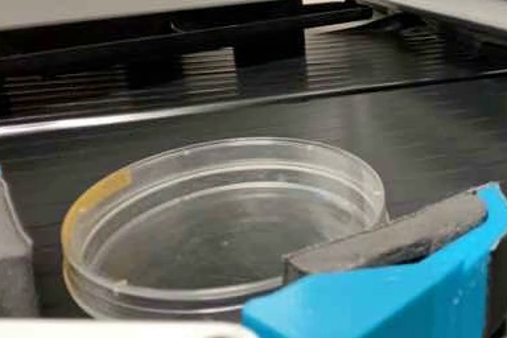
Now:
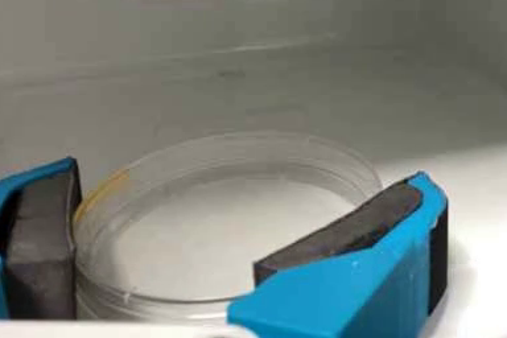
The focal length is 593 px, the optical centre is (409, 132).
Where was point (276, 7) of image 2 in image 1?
out of view
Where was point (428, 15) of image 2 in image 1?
out of view
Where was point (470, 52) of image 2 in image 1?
out of view
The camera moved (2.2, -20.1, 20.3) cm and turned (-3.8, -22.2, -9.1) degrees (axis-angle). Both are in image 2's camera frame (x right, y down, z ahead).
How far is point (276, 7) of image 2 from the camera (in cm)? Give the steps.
In image 1: out of view, so can't triangulate
Estimated depth ≈ 37.6 cm
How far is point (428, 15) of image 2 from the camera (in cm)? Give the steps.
In image 1: out of view, so can't triangulate
Estimated depth ≈ 38.4 cm
